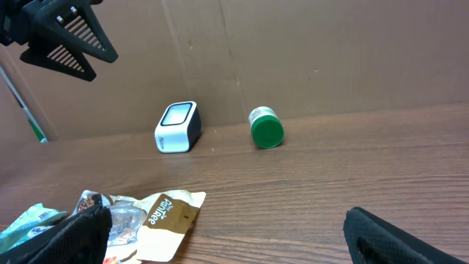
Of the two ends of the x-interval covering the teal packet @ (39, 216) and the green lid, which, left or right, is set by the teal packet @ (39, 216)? left
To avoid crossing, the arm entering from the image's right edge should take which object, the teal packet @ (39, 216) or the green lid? the green lid
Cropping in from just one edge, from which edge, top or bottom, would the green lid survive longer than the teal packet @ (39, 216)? bottom
